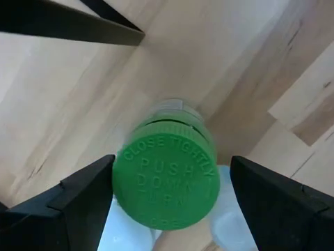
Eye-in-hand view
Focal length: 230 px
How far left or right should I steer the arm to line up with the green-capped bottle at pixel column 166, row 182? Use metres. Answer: It's 0.006 m left.
